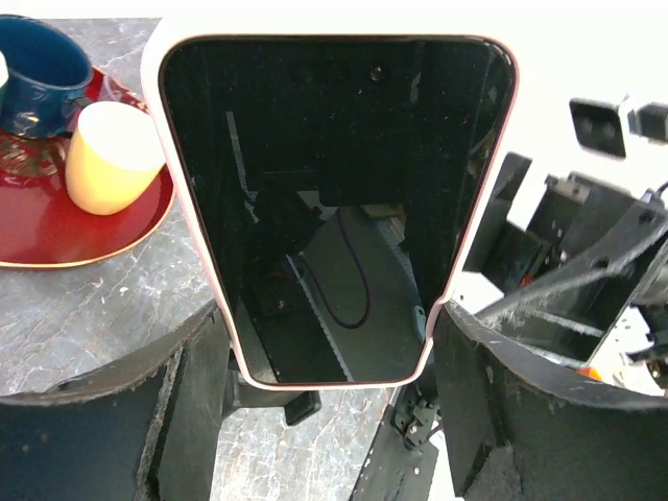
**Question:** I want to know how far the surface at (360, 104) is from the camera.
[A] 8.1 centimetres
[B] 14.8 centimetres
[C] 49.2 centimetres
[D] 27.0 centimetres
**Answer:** [A]

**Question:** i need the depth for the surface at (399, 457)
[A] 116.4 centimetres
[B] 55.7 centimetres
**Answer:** [B]

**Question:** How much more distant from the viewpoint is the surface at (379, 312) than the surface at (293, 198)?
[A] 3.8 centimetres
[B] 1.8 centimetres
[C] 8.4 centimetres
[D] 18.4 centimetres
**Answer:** [A]

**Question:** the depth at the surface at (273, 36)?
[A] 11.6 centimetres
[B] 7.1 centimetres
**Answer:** [B]

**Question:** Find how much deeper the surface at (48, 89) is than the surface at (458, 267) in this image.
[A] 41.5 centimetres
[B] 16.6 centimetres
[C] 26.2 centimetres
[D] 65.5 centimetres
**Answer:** [C]

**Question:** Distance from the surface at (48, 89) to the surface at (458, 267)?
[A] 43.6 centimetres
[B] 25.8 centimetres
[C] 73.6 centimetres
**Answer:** [A]

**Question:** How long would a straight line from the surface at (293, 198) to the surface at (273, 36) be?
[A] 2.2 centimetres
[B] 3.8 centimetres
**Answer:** [B]

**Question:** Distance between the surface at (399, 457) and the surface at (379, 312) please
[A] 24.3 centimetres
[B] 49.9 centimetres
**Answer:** [B]

